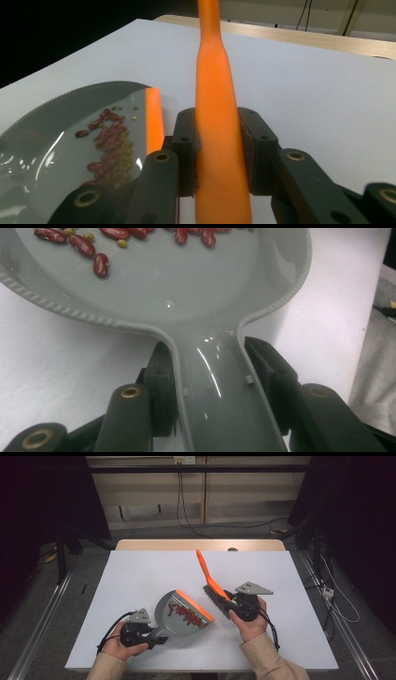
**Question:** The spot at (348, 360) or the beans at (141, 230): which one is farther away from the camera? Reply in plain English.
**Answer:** Of the spot at (348, 360) and the beans at (141, 230), the more remote from the camera is the spot at (348, 360).

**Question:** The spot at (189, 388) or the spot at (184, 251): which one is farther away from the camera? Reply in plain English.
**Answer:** Of the spot at (189, 388) and the spot at (184, 251), the more remote from the camera is the spot at (184, 251).

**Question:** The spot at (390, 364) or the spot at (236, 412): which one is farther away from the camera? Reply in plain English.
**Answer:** Of the spot at (390, 364) and the spot at (236, 412), the more remote from the camera is the spot at (390, 364).

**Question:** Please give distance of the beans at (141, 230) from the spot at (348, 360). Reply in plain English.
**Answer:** The direct distance between the beans at (141, 230) and the spot at (348, 360) works out to 16.5 cm.

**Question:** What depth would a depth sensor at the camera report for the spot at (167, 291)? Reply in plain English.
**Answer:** The camera sees the spot at (167, 291) at a depth of 11.6 cm.

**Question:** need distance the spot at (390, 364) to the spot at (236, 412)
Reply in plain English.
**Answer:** The spot at (390, 364) and the spot at (236, 412) sit about 34.8 cm from each other.

